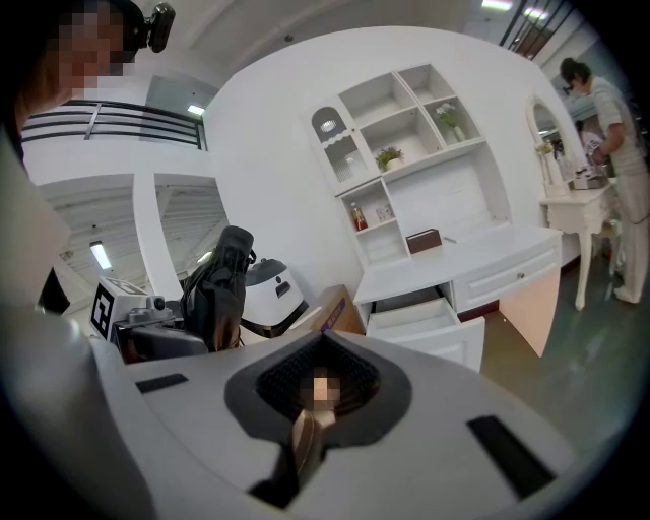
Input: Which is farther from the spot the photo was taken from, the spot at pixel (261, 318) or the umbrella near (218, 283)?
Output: spot at pixel (261, 318)
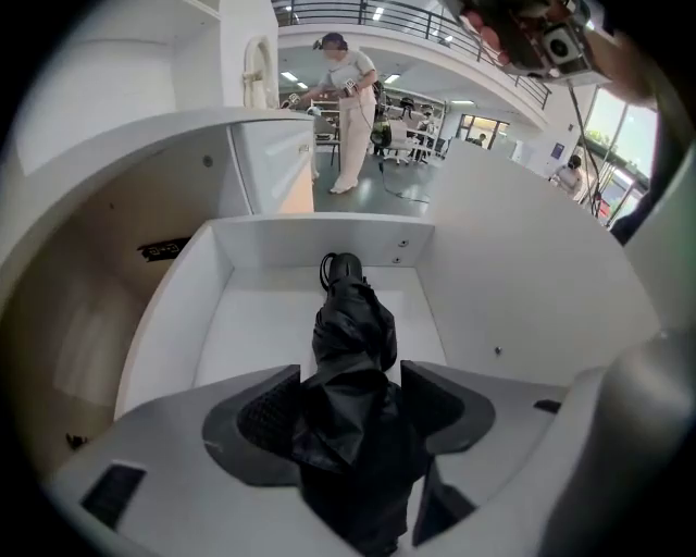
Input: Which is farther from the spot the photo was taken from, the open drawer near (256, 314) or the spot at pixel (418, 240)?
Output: spot at pixel (418, 240)
